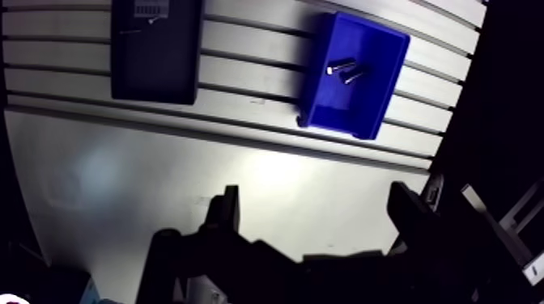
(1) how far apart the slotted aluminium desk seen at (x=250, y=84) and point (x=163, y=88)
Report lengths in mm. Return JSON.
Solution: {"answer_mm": 128}
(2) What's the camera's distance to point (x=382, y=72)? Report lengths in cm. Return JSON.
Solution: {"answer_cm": 38.9}
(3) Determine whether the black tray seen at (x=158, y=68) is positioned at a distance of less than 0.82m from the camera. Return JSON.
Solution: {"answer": true}
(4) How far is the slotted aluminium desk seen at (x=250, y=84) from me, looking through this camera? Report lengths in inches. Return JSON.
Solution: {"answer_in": 17.3}
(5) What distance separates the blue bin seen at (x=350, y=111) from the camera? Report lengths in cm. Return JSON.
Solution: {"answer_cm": 45.8}
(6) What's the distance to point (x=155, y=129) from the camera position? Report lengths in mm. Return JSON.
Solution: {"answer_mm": 462}
